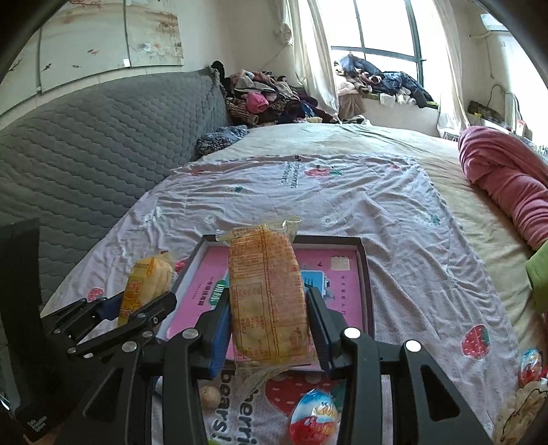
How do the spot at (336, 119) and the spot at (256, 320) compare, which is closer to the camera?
The spot at (256, 320)
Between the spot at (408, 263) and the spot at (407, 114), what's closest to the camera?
The spot at (408, 263)
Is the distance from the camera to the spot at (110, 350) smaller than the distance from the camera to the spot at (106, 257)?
Yes
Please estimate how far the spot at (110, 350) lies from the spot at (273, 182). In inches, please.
23.3 inches
